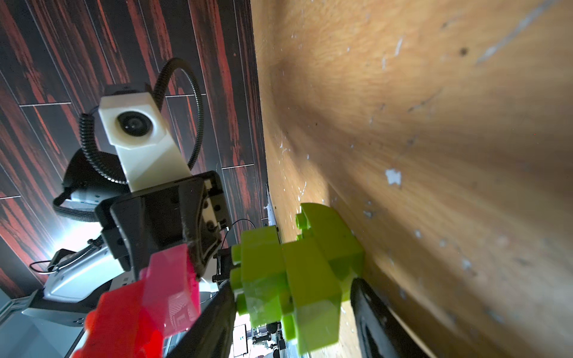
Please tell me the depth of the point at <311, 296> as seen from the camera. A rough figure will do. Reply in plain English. Depth: 3 in.
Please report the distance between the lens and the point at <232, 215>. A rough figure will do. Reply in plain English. The camera is 32 in from the point at <232, 215>.
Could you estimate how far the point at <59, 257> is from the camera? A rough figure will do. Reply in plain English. It's roughly 12 in from the lens.
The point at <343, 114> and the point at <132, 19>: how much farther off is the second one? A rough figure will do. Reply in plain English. Close to 16 in.
